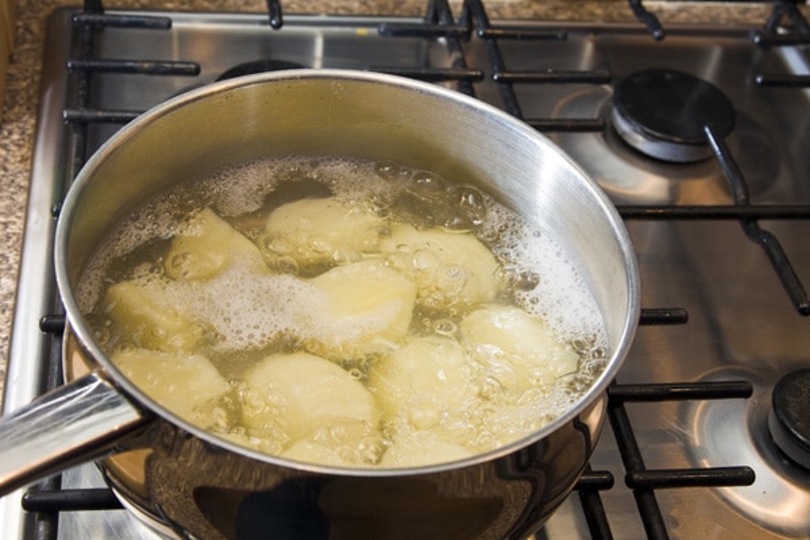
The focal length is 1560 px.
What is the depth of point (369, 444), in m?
0.636
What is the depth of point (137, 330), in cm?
67.6
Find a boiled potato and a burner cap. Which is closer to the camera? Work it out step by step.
Boiled potato: at (305, 396), depth ≈ 64.3 cm
Burner cap: at (670, 114), depth ≈ 85.9 cm
Compare the depths: 64.3 < 85.9
Closer to the camera: boiled potato
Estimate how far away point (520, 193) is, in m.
0.735
